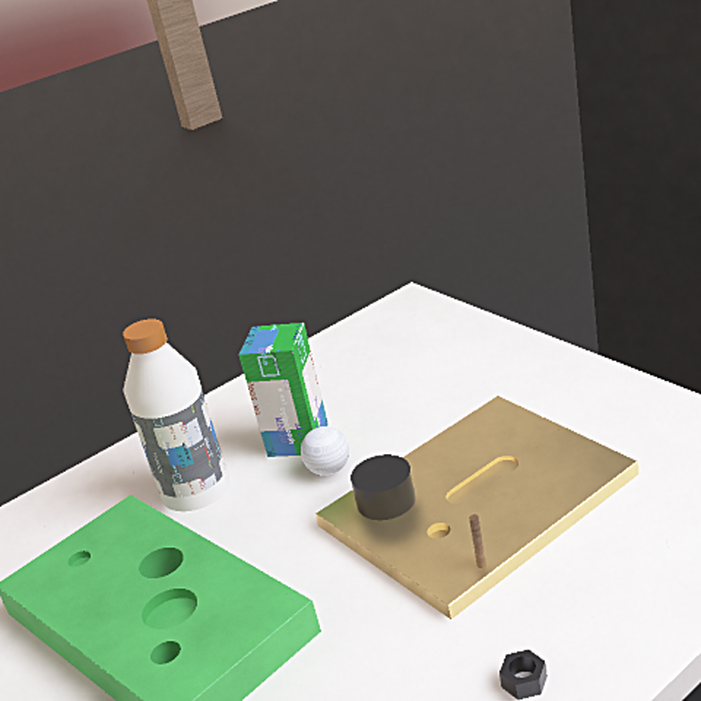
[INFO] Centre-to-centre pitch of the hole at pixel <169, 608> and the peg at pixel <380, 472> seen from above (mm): 180mm
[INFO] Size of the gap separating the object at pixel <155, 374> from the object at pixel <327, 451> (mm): 65mm
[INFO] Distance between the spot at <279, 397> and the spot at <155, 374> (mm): 111mm
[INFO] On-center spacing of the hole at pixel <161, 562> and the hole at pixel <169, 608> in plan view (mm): 51mm
